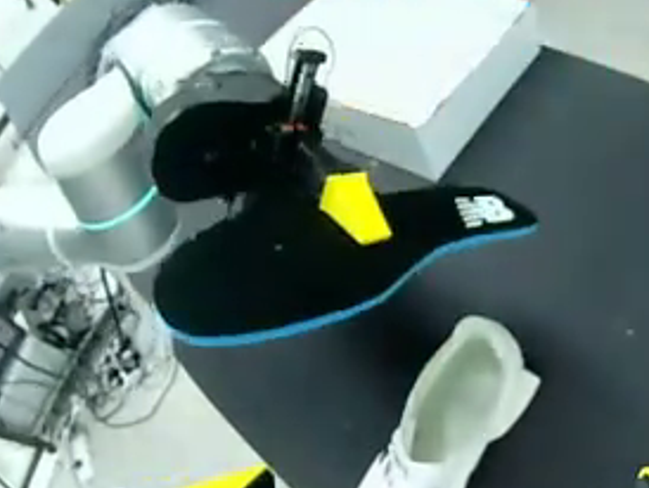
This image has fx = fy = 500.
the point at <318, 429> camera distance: 545 millimetres
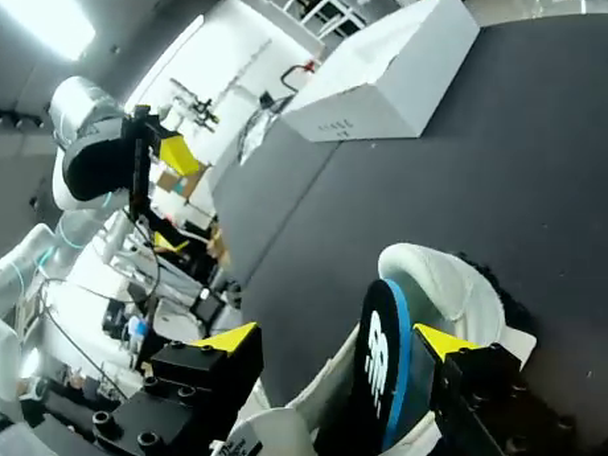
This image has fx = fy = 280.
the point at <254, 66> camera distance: 4246 millimetres
